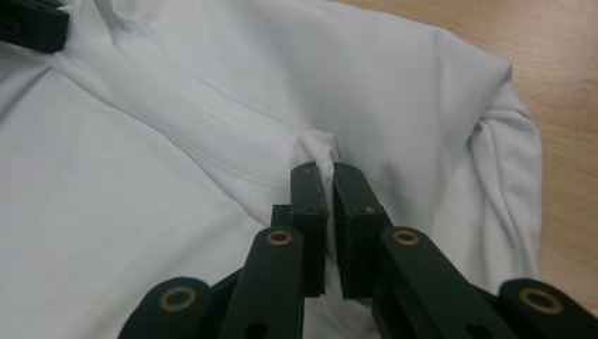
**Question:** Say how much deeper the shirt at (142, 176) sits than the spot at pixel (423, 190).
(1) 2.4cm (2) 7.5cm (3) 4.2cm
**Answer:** (1) 2.4cm

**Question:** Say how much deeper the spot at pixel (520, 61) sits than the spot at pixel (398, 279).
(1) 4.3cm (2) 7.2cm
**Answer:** (2) 7.2cm

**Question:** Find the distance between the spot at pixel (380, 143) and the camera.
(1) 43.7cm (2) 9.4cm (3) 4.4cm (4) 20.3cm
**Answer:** (2) 9.4cm

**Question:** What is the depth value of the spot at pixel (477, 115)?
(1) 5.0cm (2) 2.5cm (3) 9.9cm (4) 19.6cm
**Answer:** (3) 9.9cm

